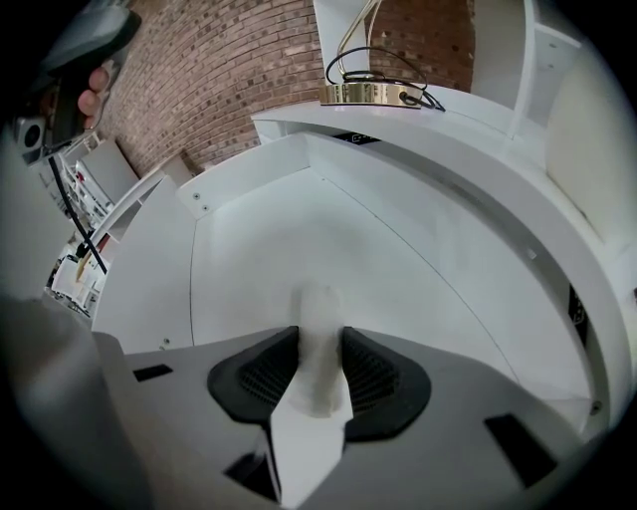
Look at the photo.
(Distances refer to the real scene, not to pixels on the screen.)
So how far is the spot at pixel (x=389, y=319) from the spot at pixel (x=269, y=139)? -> Approximately 52.2 centimeters.
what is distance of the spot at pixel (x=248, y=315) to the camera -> The camera is 14.5 centimeters from the spot at pixel (x=248, y=315).
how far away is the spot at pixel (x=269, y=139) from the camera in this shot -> It's 37.6 centimeters away.
